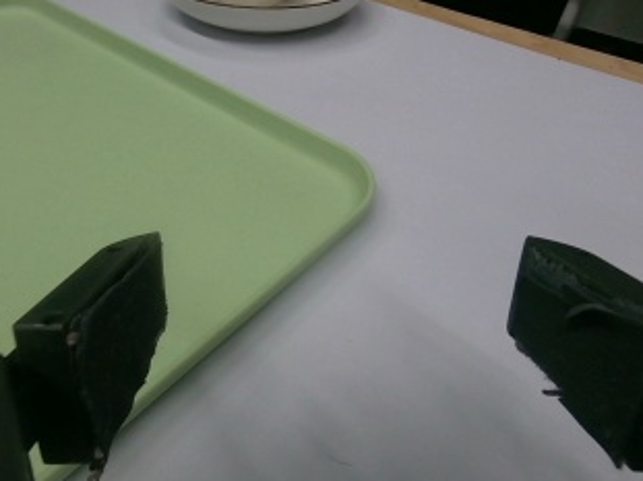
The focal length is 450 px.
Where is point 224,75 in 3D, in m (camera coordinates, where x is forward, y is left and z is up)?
(0.307, 0.068, 0.115)

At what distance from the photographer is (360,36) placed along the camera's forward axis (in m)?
0.365

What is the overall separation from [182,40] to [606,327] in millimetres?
354

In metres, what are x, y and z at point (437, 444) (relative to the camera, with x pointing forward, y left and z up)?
(0.147, -0.037, -0.066)

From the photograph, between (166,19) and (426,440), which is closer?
(426,440)

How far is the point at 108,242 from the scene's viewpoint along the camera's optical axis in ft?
0.627

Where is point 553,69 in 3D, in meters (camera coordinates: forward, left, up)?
(0.344, -0.172, 0.128)

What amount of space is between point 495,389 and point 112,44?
32.2 centimetres

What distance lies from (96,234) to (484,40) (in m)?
0.336

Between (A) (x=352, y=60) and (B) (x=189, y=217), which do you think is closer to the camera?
(B) (x=189, y=217)

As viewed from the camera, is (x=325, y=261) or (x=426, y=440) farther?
(x=325, y=261)

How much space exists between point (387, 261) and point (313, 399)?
0.072 metres

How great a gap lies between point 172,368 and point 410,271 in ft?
0.345

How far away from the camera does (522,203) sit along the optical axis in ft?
0.767

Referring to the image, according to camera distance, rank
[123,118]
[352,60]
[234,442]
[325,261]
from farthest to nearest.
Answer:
[352,60], [123,118], [325,261], [234,442]

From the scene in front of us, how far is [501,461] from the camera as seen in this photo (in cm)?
14.5

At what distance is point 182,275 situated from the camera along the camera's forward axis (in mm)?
183

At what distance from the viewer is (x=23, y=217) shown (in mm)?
198

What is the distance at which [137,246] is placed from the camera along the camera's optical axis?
0.264 feet

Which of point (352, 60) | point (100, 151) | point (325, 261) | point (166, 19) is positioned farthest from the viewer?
point (166, 19)

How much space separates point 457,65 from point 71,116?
269mm

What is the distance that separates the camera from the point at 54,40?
1.053 ft

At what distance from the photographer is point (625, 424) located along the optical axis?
0.229 feet
